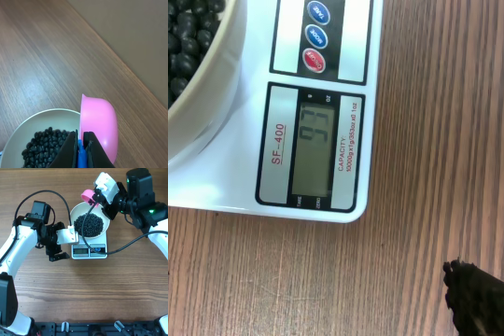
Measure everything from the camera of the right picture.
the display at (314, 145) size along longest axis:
5 centimeters
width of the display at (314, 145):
2 centimeters
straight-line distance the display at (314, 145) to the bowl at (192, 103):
9 centimeters
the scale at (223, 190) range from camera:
16 centimeters
